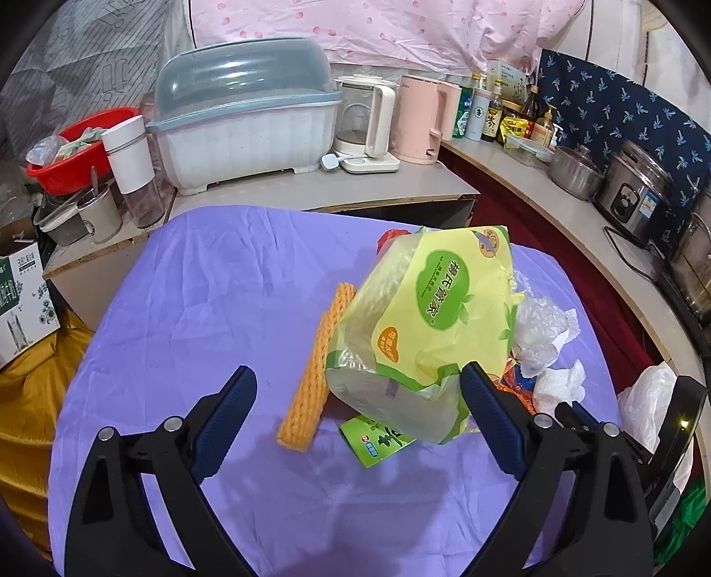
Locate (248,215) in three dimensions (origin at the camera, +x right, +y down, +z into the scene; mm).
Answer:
(-162, -109, 376)

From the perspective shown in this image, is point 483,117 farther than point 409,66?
Yes

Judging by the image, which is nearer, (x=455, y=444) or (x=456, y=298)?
(x=456, y=298)

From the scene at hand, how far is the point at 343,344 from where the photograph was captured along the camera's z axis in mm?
130

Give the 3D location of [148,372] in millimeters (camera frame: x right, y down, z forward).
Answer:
(-205, 83, 202)

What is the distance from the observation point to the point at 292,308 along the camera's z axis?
0.276 metres

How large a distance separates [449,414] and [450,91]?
0.674 meters

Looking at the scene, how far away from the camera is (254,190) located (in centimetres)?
50.0

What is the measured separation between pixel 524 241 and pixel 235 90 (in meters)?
0.743

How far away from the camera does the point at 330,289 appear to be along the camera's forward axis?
11.78 inches

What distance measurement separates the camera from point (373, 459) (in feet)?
0.540

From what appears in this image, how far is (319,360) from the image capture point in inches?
7.19

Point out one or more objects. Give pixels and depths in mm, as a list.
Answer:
- yellow wrapper (426, 328): 139 mm

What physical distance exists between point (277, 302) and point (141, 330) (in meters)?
0.165

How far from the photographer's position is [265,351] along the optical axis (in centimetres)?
24.0

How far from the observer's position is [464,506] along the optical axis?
0.517 feet

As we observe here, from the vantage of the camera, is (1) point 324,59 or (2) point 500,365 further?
(1) point 324,59

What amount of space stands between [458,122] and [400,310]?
2.735ft
